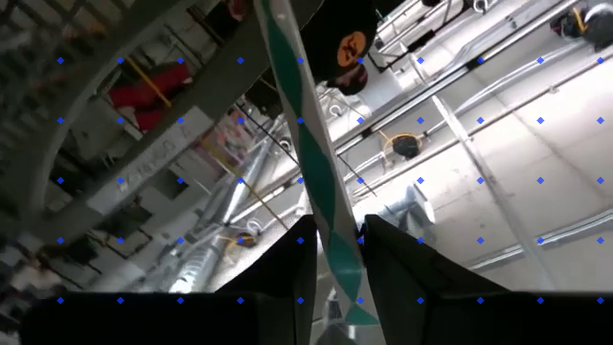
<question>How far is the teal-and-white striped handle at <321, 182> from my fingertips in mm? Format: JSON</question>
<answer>{"estimate_mm": 21}</answer>
